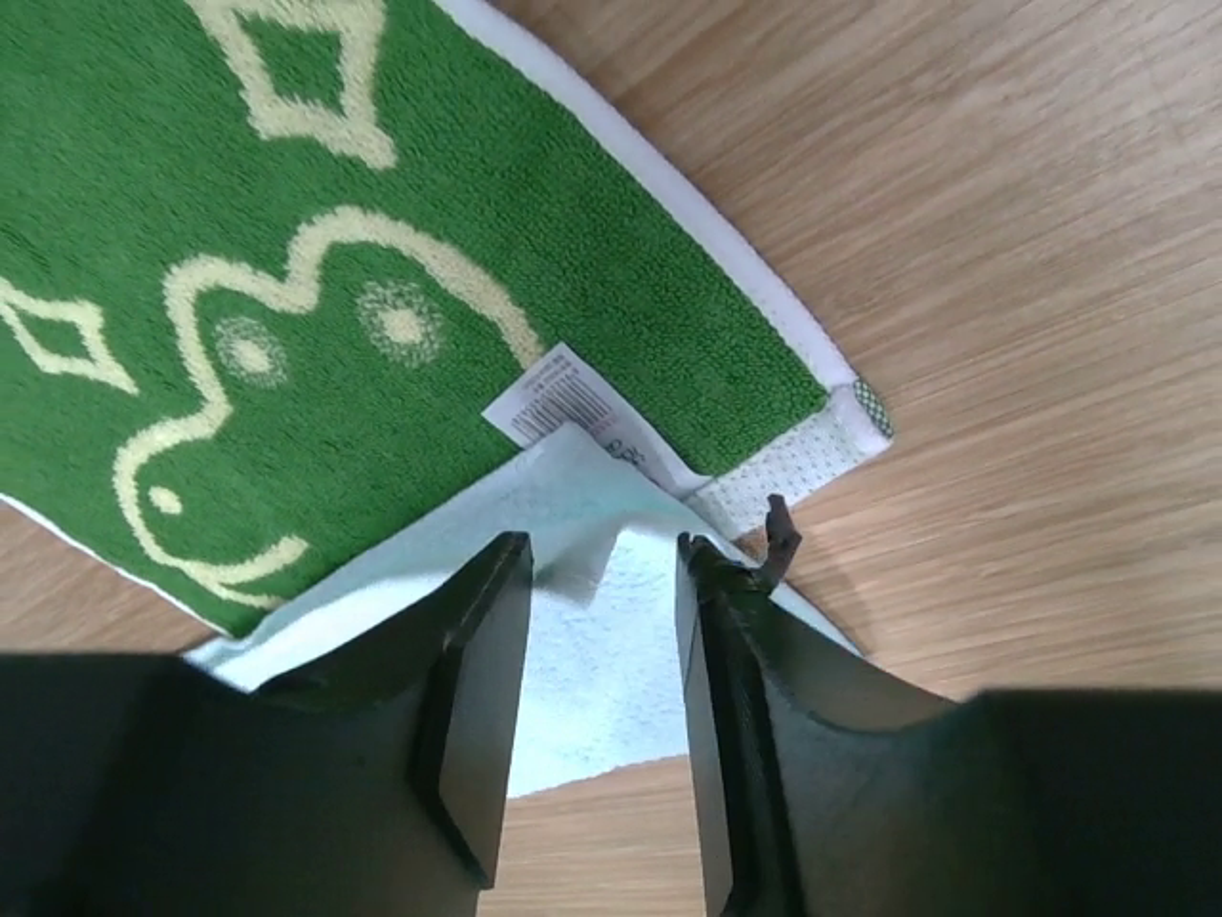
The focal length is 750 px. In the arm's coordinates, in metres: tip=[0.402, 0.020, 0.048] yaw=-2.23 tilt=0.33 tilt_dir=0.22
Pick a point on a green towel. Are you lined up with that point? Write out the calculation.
Green towel: at (302, 224)
Going straight down, the gripper lands at: (637, 454)
Gap right in the picture ≈ -0.073 m
Gap up in the picture ≈ 0.048 m
Picture right, in the arm's axes = (cos(yaw), sin(yaw)) = (cos(-2.23), sin(-2.23)) = (-0.612, -0.790)
Picture up, in the arm's axes = (-sin(yaw), cos(yaw)) = (0.790, -0.612)
Move = gap right × picture right + gap up × picture up = -0.073 × (-0.612, -0.790) + 0.048 × (0.790, -0.612) = (0.083, 0.028) m
Goal = tip + move = (0.402, 0.020) + (0.083, 0.028) = (0.485, 0.048) m
Length of the move = √(0.083² + 0.028²) = 0.088 m
Lined up (within 0.02 m)? 0.088 ≥ 0.02, so no
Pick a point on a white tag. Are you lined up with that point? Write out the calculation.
White tag: at (562, 390)
Going straight down, the gripper lands at: (637, 454)
Gap right in the picture ≈ -0.018 m
Gap up in the picture ≈ 0.015 m
Picture right, in the arm's axes = (cos(yaw), sin(yaw)) = (cos(-2.23), sin(-2.23)) = (-0.612, -0.790)
Picture up, in the arm's axes = (-sin(yaw), cos(yaw)) = (0.790, -0.612)
Move = gap right × picture right + gap up × picture up = -0.018 × (-0.612, -0.790) + 0.015 × (0.790, -0.612) = (0.023, 0.005) m
Goal = tip + move = (0.402, 0.020) + (0.023, 0.005) = (0.425, 0.025) m
Length of the move = √(0.023² + 0.005²) = 0.024 m
Lined up (within 0.02 m)? 0.024 ≥ 0.02, so no
